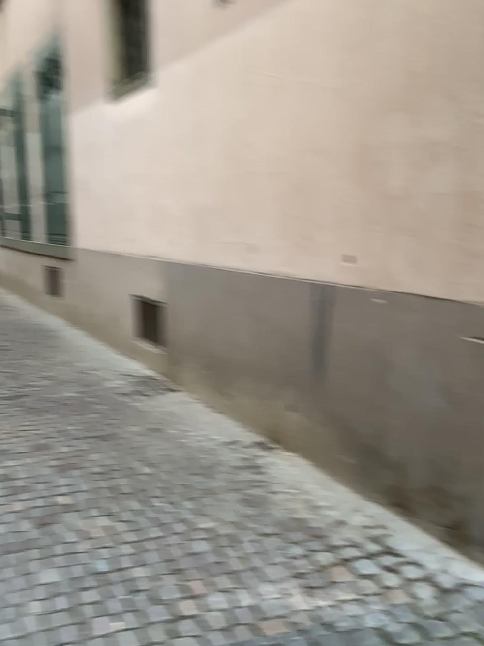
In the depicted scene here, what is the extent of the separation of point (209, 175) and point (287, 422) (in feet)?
4.81

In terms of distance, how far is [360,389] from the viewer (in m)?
3.37

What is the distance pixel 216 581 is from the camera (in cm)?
269

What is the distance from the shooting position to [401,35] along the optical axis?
3048mm

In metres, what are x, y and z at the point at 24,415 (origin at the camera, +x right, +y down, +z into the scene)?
(-1.31, 0.56, 4.66)

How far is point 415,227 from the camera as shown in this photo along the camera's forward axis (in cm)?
299

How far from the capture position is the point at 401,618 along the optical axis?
2426mm

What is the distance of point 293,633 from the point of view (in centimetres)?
236

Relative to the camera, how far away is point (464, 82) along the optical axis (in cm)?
272

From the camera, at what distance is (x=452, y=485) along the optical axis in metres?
2.97

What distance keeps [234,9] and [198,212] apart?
111 cm

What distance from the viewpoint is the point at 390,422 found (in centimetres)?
320

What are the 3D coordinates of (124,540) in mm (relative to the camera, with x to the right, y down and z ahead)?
(-460, 853, 3027)

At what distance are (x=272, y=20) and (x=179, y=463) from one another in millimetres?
2215

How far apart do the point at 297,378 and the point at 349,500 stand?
0.77 metres

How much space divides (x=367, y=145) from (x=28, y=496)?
2125 mm

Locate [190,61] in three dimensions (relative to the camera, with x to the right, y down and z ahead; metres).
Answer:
(-0.30, -1.52, 4.58)
